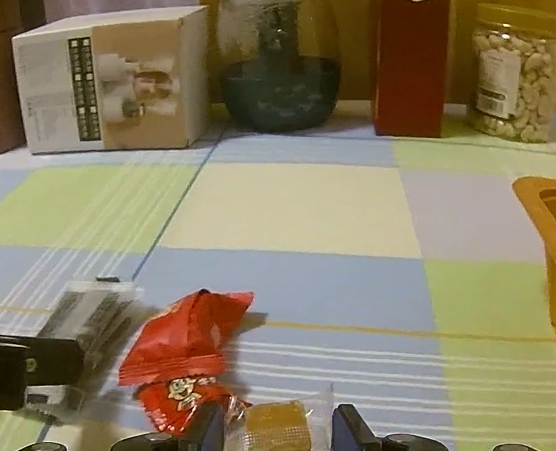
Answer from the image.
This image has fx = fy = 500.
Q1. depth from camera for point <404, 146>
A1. 47.7 cm

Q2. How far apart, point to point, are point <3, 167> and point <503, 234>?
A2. 48.3 cm

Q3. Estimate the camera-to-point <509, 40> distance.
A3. 45.6 cm

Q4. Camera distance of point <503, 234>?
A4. 32.7 cm

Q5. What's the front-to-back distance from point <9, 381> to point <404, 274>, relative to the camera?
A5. 15.5 cm

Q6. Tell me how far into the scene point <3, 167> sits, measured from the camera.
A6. 49.5 cm

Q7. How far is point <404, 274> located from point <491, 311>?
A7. 5.6 cm

